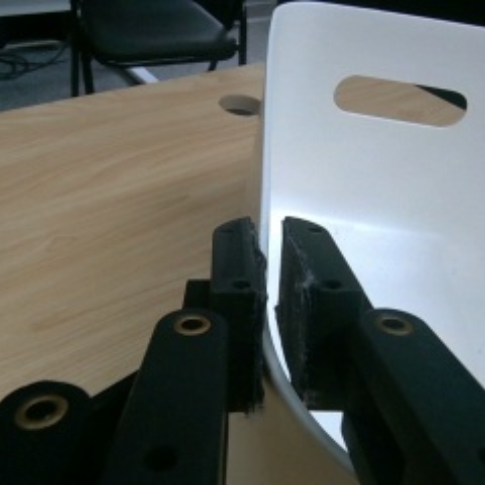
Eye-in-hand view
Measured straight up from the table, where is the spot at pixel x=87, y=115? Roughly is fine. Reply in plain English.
It's 0.00 metres up.
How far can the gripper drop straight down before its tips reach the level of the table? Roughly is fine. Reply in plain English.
I'd estimate 0.13 metres.
